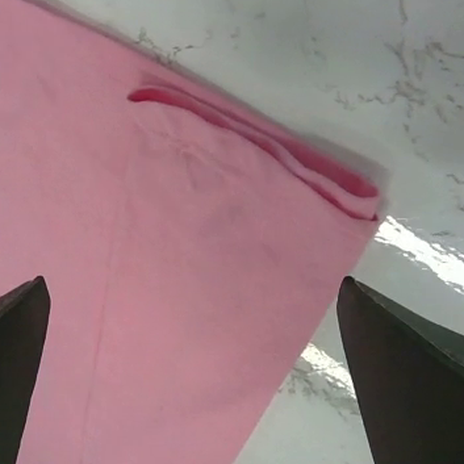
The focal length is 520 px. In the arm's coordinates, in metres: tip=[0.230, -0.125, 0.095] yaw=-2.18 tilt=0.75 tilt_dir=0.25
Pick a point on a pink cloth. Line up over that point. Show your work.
Pink cloth: pixel (193, 238)
Spot straight below the gripper: (309, 204)
Gap right in the image: about -0.058 m
Gap up in the image: about -0.031 m
Image right, in the arm's axes = (cos(yaw), sin(yaw)) = (cos(-2.18), sin(-2.18)) = (-0.572, -0.820)
Image up, in the arm's axes = (-sin(yaw), cos(yaw)) = (0.820, -0.572)
Move = gap right * image right + gap up * image up = -0.058 * (-0.572, -0.820) + (-0.031) * (0.820, -0.572) = (0.008, 0.065) m
Goal = tip + move = (0.230, -0.125) + (0.008, 0.065) = (0.238, -0.060) m
Distance to move = sqrt(0.008^2 + 0.065^2) = 0.065 m
Lined up before the move (within 0.02 m)? 0.065 >= 0.02, so no
